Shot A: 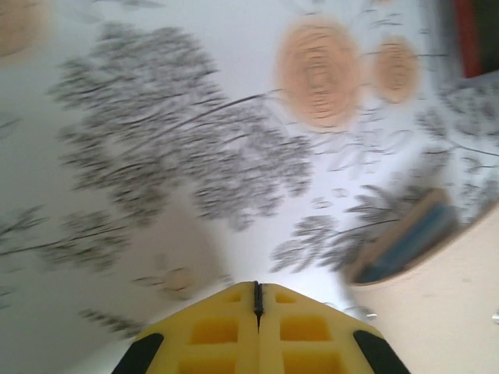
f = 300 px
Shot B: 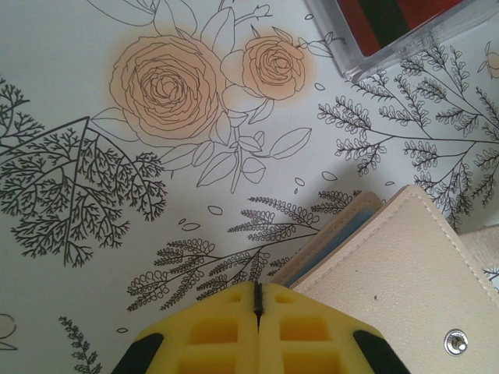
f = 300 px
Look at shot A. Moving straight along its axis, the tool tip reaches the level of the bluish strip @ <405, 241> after 4 centimeters.
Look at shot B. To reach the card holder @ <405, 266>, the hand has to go right.
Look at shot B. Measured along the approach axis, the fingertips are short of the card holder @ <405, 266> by 1 centimeter.
